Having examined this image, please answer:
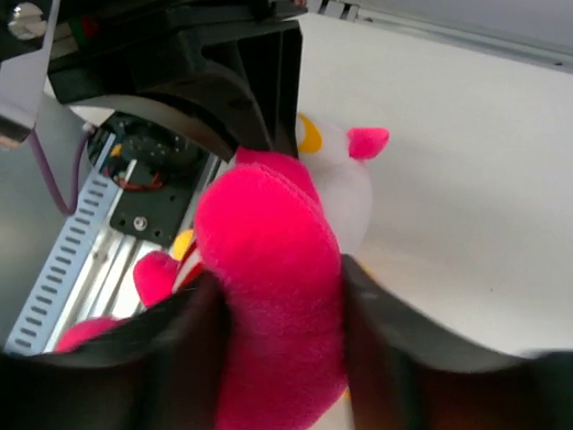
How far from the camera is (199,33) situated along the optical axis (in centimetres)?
11.8

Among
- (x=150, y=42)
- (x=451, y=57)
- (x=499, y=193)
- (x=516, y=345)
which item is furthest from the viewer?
(x=451, y=57)

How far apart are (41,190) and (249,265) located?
44.4 centimetres

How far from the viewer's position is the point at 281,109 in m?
0.206

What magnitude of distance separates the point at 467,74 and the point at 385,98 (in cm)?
10.1

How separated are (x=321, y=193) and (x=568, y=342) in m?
0.333

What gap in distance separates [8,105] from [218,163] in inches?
15.56

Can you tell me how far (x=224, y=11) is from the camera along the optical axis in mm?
130

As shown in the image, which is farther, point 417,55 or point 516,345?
point 417,55

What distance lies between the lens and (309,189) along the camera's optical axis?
18.0 centimetres

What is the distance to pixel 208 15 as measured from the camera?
0.400ft

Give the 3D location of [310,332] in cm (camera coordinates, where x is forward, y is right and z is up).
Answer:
(12.0, 0.7, -3.3)

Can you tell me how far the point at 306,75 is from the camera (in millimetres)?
498

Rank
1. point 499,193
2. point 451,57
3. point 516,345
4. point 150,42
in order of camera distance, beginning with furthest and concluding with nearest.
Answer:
1. point 451,57
2. point 499,193
3. point 516,345
4. point 150,42

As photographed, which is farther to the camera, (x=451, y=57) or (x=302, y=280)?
(x=451, y=57)

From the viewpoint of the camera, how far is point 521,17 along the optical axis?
0.512 meters

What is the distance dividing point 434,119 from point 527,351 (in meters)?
0.252

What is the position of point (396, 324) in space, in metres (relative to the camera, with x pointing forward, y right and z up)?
(0.087, 0.022, -0.022)

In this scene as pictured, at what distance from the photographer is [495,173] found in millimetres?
448

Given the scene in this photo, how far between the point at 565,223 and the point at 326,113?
274 millimetres

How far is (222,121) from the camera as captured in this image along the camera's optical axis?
16.6cm

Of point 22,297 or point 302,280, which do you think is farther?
point 22,297

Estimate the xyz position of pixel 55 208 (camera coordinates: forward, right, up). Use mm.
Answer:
(468, -250, 7)
